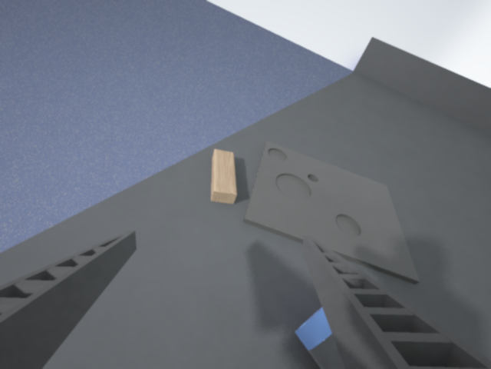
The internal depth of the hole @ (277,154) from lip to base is 0.4 cm.
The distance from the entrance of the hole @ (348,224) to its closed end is 0.4 cm.
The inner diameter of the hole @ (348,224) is 3.5 cm.
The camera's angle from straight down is 49°.
